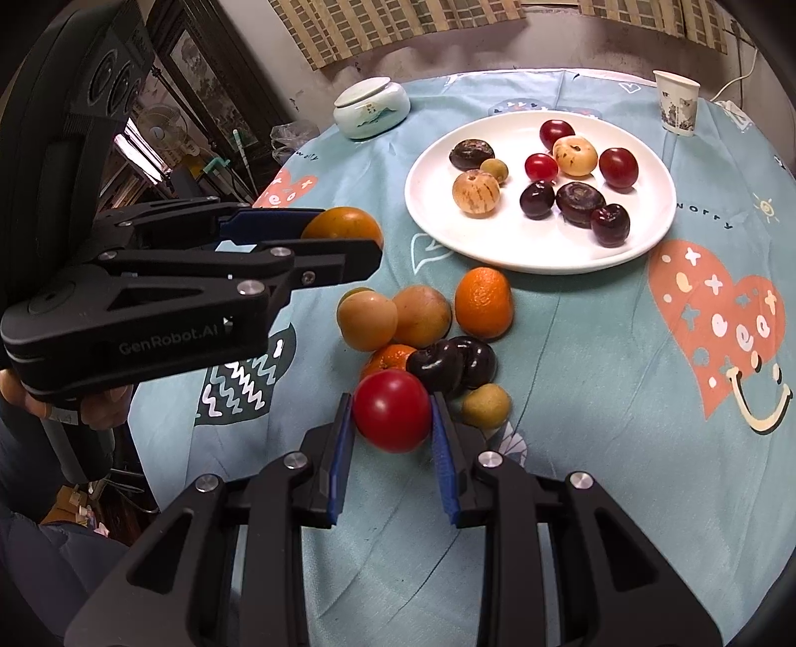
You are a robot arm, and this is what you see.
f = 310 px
> distance camera the red tomato near (x=391, y=407)
4.0 inches
> Give your best guess for how wide the red tomato near (x=391, y=407) is.
1.1 inches
> Pick the nearer of the small yellow fruit near (x=485, y=407) and the dark plum near (x=537, y=198).
The small yellow fruit
> Depth reading at the glossy red fruit near (x=617, y=162)?
7.2 inches
